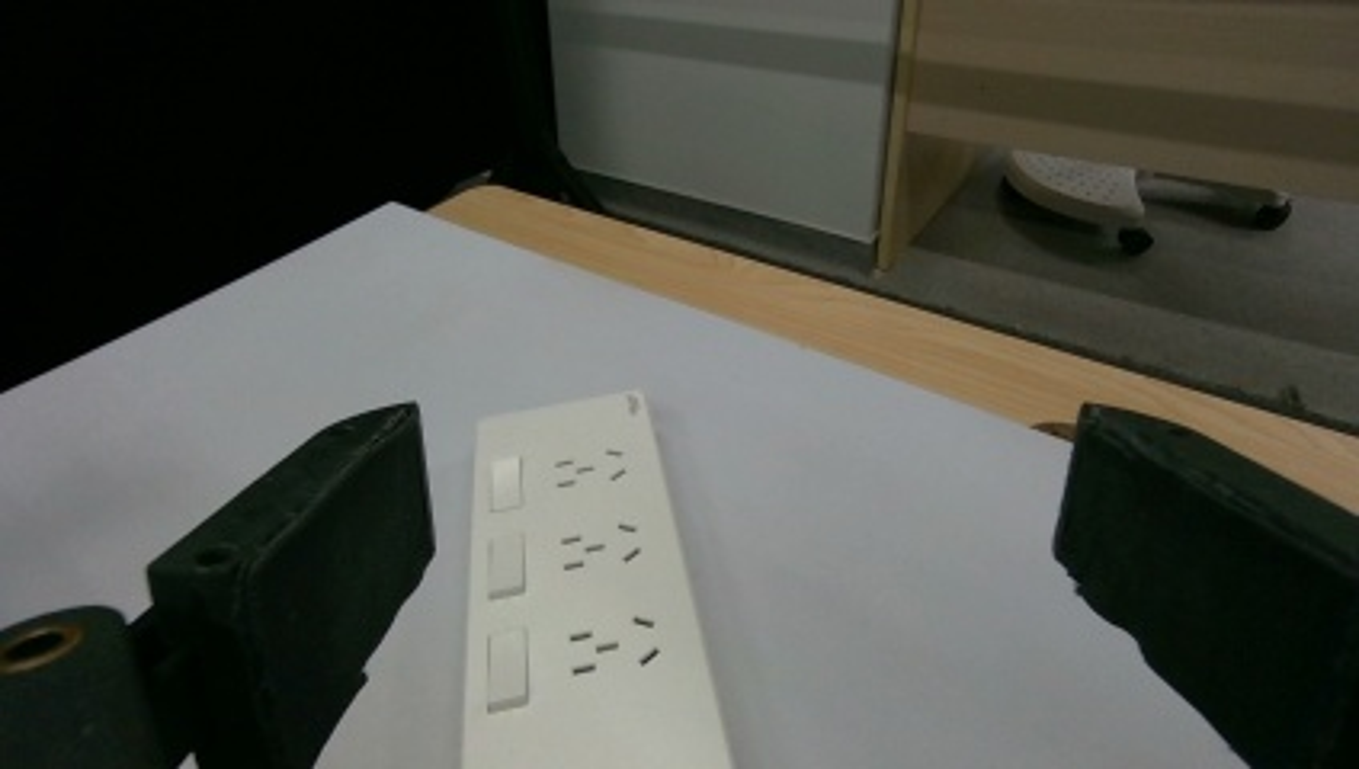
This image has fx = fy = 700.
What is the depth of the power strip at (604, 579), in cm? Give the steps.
Real span ≈ 8.5 cm
Edges: (472, 579), (687, 579)
Apparent span = 687 - 472 = 215 px
Depth = focal length × real span / apparent span = 700 × 8.5 / 215 = 27.7 cm
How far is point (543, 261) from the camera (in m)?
0.51
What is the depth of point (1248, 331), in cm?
135.4
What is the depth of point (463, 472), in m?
0.35
